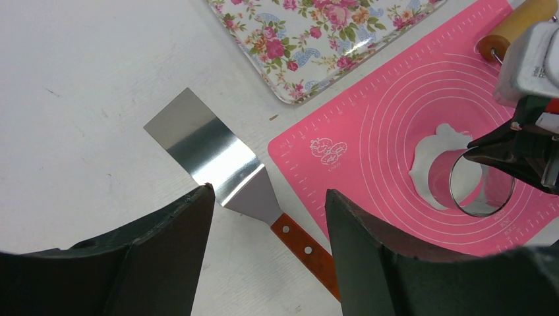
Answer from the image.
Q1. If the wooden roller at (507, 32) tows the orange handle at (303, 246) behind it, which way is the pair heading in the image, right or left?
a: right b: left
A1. a

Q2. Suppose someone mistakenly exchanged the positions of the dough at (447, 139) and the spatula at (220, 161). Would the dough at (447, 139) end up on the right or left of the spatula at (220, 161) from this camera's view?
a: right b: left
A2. b

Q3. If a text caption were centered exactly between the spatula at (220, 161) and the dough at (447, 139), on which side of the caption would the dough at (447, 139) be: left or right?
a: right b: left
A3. a

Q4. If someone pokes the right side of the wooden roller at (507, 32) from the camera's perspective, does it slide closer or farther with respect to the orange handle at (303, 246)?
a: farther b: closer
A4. b

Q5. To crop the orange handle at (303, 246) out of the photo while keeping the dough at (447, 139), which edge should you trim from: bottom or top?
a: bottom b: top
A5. a

